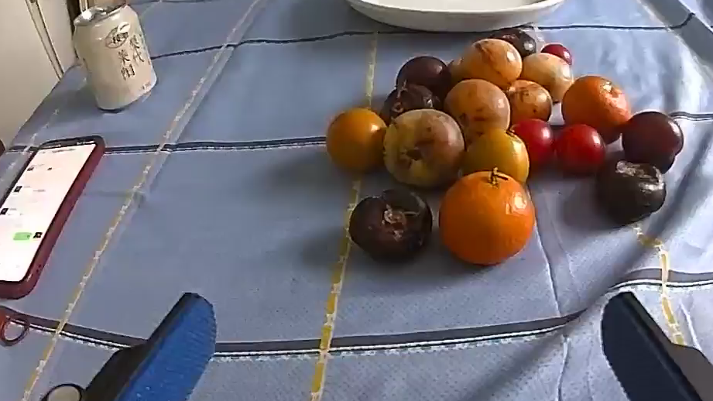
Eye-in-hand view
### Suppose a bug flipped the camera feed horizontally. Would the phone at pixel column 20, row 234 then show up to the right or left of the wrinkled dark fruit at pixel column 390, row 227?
right

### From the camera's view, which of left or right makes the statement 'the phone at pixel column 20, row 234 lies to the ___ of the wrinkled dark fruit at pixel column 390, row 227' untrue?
right

